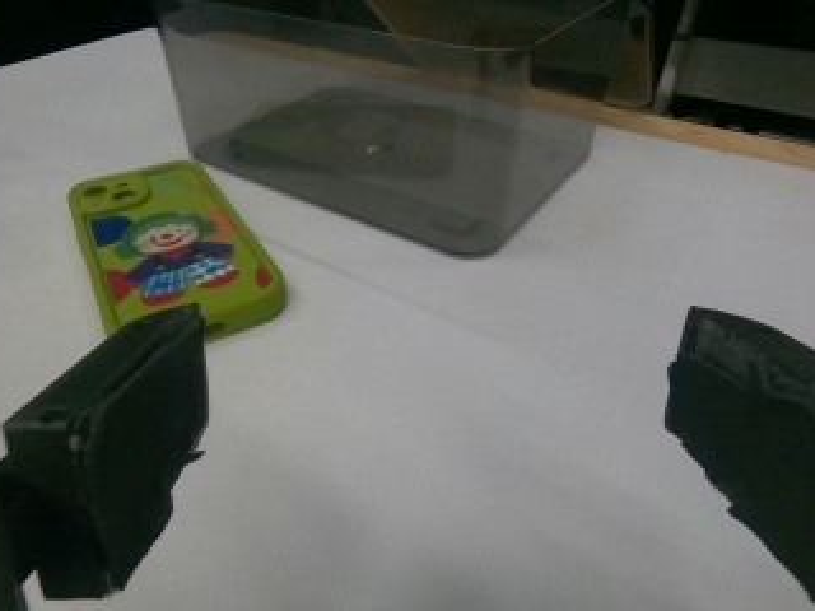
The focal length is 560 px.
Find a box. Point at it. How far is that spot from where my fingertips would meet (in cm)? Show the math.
Where the fingertips would meet: at (425, 336), depth ≈ 11.2 cm
Box: at (380, 120), depth ≈ 25.5 cm
Ahead = object depth - fingertip depth = 25.5 - 11.2 = 14.3 cm
Right of the fingertips ≈ -0.9 cm
Down from the fingertips ≈ -9.1 cm
Distance = √(ahead² + right² + down²) = √(14.3² + (-0.9)² + (-9.1)²) = 17.0 cm
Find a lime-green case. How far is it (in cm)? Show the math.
Position in the image: (174, 253)
Edge pixels: (89, 277), (248, 231)
Apparent size = √((248 - 89)² + (277 - 231)²) = 166 px
Physical size ≈ 7.4 cm
Depth = focal length · physical size / apparent size = 560 · 7.4 / 166 = 25.0 cm
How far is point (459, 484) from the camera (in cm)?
17.9
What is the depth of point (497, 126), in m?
0.233
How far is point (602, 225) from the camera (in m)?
0.296
